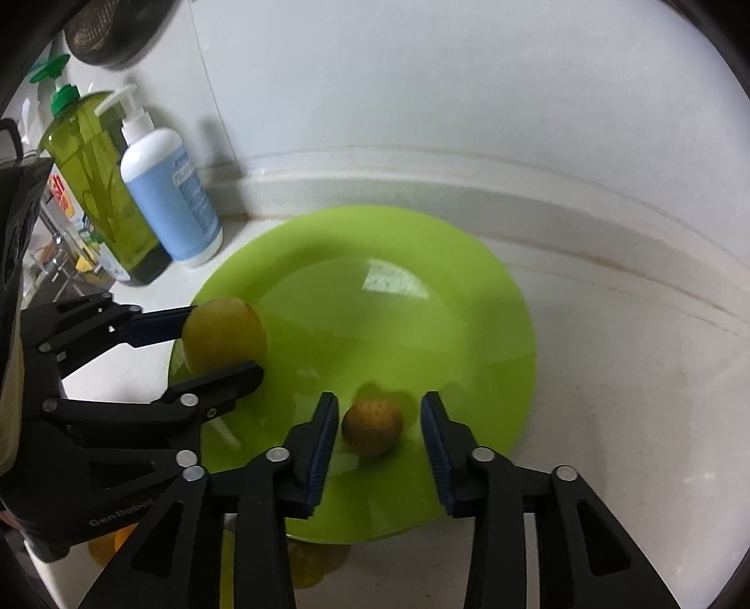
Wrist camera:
Along the viewing direction, how far away is the small brown rough-skinned fruit @ x=373, y=421, in centimeters? Just the number.
11.5
What's the minimum gripper opening that fits around the small brown rough-skinned fruit @ x=373, y=421, in centimeters? Just the number.
2.5
what depth is the green plate @ x=368, y=299 at
Measure in centimeters. Just the number.
18.1
How far away does the small tan fruit @ x=222, y=332 sit from the point where this was shot, in centimeters? Just the number.
12.4
